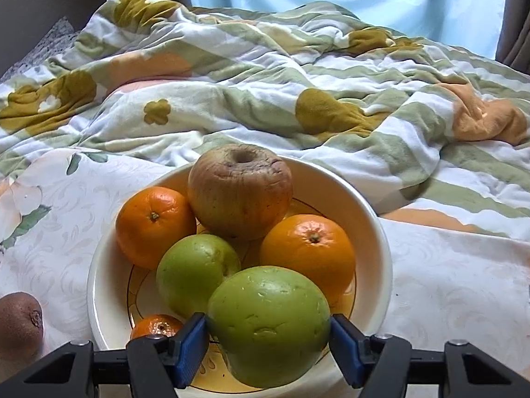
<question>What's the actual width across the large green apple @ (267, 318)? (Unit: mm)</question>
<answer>41 millimeters</answer>
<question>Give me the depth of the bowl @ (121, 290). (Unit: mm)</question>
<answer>225 millimeters</answer>
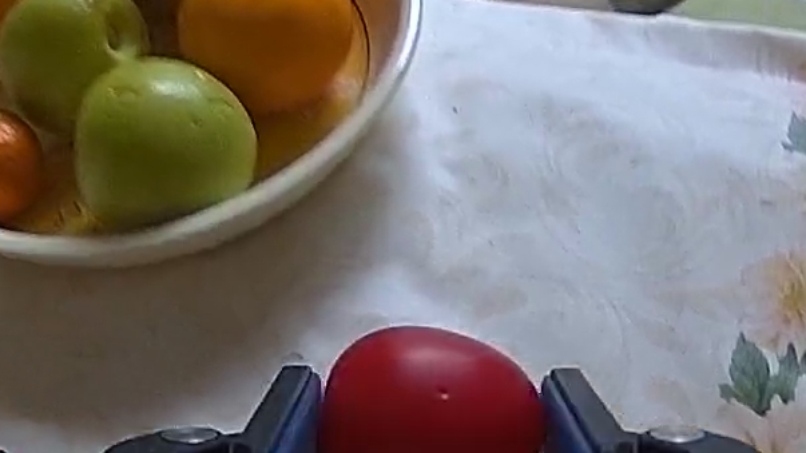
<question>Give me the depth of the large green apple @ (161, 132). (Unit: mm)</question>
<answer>265 millimeters</answer>
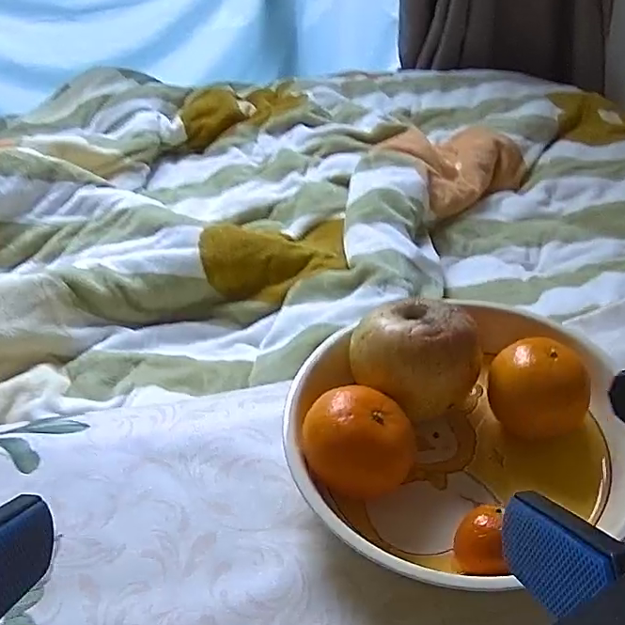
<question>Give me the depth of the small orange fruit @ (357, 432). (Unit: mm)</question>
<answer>323 millimeters</answer>
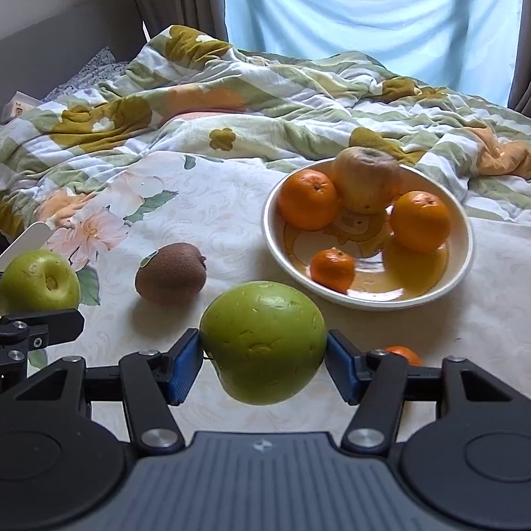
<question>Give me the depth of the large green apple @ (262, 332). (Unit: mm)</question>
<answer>112 millimeters</answer>
